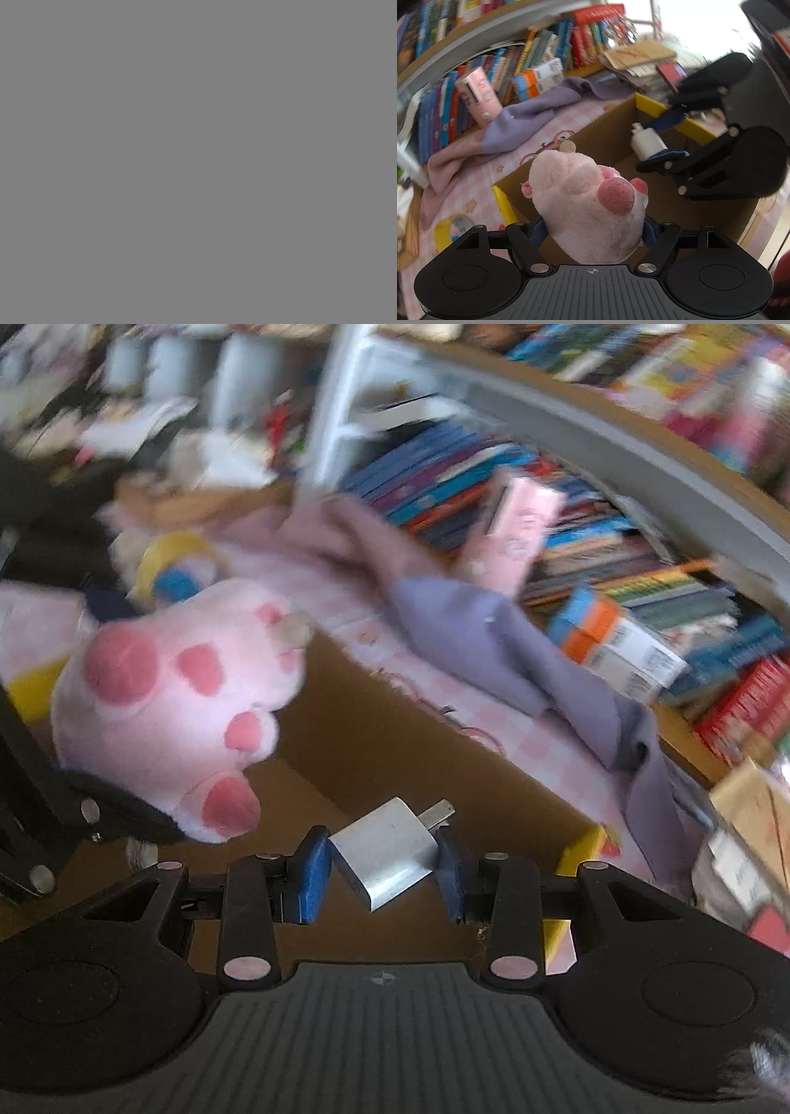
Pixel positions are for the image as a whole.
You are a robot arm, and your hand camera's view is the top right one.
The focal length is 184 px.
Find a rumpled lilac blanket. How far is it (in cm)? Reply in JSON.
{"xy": [525, 120], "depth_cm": 41.0}
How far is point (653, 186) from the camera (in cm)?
28.1
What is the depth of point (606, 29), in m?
0.47
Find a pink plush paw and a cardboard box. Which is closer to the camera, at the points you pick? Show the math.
Pink plush paw: pixel (588, 209), depth ≈ 10.0 cm
Cardboard box: pixel (608, 123), depth ≈ 25.6 cm
Compare the depths: 10.0 < 25.6
Closer: pink plush paw
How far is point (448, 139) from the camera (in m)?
0.45
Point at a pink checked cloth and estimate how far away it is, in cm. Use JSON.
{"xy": [478, 197], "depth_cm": 33.9}
